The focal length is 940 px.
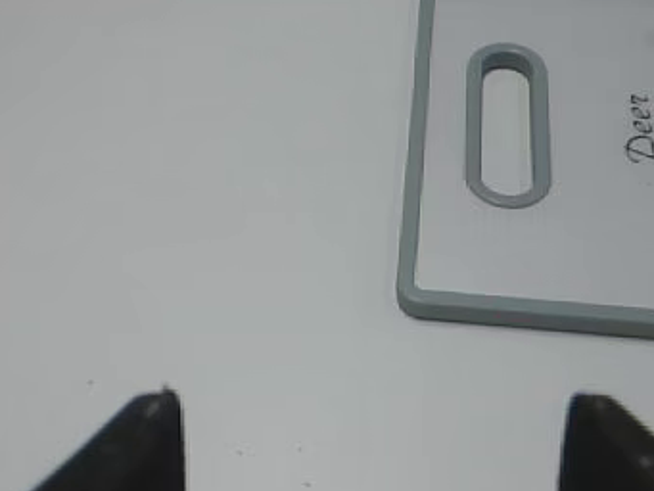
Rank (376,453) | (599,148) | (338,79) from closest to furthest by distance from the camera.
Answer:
(376,453) < (599,148) < (338,79)

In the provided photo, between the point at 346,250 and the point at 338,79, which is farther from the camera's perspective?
the point at 338,79

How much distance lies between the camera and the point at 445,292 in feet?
1.32

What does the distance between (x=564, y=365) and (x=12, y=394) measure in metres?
0.22

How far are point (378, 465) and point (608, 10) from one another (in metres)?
0.30

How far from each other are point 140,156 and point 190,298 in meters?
0.09

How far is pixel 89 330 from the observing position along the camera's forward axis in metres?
0.40

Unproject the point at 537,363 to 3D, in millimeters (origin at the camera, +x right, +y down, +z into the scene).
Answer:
(86, 48, 384)

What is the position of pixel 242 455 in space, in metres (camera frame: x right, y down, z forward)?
(-0.032, 0.080, 0.365)

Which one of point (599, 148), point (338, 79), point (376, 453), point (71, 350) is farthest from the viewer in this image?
point (338, 79)

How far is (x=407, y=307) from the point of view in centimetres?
40.1

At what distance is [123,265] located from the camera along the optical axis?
42.3 centimetres

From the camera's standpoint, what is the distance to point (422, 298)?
1.313 ft

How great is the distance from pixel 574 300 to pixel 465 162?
8.9cm

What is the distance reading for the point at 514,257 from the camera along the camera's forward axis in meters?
0.41

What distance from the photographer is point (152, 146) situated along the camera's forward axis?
46.8 cm

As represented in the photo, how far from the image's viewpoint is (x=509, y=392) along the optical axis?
0.38 metres

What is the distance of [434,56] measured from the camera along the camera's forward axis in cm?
49.5

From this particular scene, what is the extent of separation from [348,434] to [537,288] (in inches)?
4.11

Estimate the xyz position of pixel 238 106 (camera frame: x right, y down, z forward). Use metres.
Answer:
(-0.045, -0.072, 0.483)

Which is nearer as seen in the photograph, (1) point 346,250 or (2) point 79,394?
(2) point 79,394

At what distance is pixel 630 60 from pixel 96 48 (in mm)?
286
